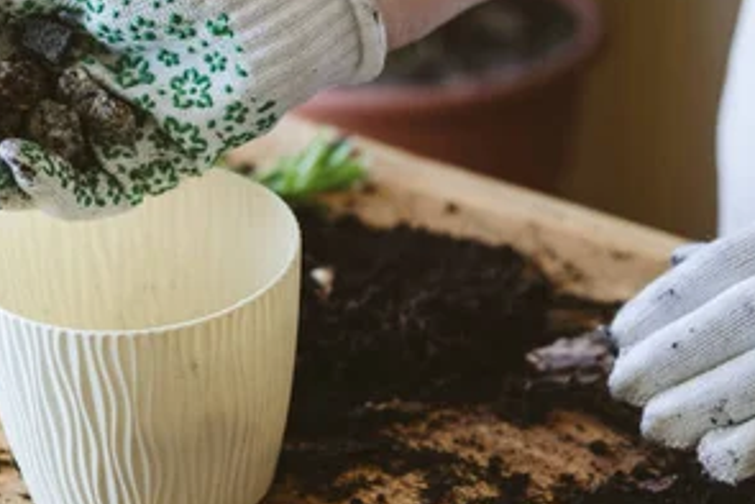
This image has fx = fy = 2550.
Q1. Find the distance between the small green plant at (316, 170) and the soil-stained glove at (134, 49). [centimeters] Digits only.
A1. 27.0

Q2. If you stretched a string from the terracotta pot at (482, 106) straight to the white textured ceramic pot at (142, 356), how long would it be? [centimeters] Digits only.
A2. 91.5

Q3. If I'm looking through this camera, how far away is the terracotta pot at (482, 106)? [centimeters] Digits only.
A3. 181.9

Q4. Say the depth of the soil-stained glove at (134, 49). [centimeters] Digits only.
A4. 97.2

Q5. Work out how far the small green plant at (316, 170) is from the camera's viewpoint. [centimeters] Digits only.
A5. 122.9

